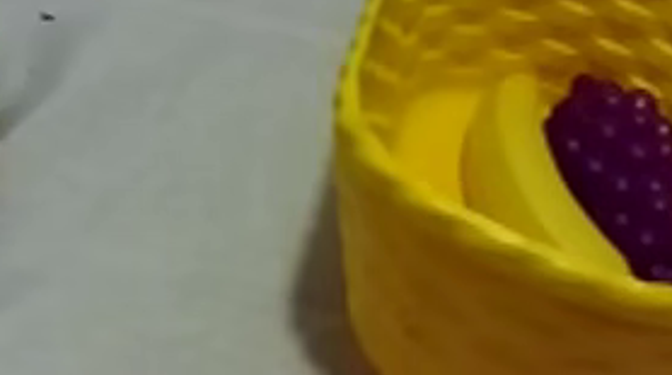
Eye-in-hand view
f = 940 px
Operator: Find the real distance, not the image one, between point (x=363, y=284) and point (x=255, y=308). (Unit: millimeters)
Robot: 62 millimeters
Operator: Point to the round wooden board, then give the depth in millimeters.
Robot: I'd need a view that shows the round wooden board, and this one doesn't.
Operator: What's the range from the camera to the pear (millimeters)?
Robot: I can't find the pear in this picture.
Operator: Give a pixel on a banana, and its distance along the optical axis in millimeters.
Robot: (x=528, y=172), 365 millimeters
